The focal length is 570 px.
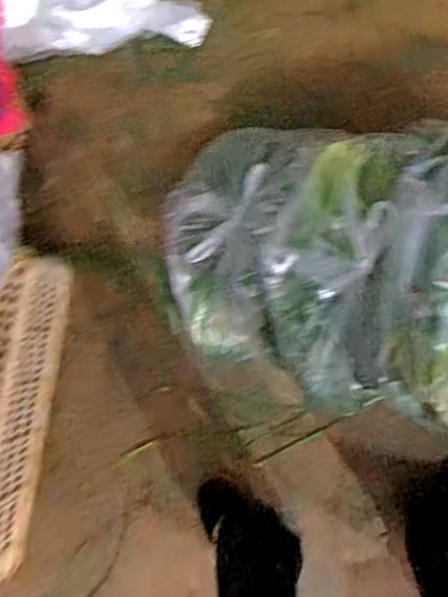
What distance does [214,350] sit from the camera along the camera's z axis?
1121 millimetres

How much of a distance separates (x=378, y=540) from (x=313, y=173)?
25.96 inches

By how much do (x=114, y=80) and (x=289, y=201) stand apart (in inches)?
22.25

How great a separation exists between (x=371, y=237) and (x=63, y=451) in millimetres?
743

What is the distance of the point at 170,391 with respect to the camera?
1.155 meters

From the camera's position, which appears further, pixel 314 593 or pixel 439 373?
pixel 314 593

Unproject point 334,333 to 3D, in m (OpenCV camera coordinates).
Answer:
(0.170, 0.045, 0.878)

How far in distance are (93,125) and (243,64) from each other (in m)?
0.360

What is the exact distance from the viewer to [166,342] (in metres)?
1.165

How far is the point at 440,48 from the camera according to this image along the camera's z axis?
112.6cm

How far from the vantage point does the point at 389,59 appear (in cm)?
114.9

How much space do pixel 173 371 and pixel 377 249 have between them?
482 millimetres

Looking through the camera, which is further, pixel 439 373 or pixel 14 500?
pixel 14 500

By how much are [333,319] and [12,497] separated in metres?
0.646

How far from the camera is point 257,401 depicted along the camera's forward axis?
113.2 centimetres

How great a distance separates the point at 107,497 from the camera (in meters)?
1.180

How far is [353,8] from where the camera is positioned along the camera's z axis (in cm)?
113.2

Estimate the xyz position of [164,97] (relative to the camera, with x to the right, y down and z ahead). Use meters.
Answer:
(-0.135, -0.453, 1.226)

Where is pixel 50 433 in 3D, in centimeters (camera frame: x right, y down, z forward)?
(-32.0, 23.4, 122.0)

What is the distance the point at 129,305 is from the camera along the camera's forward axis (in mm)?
1180
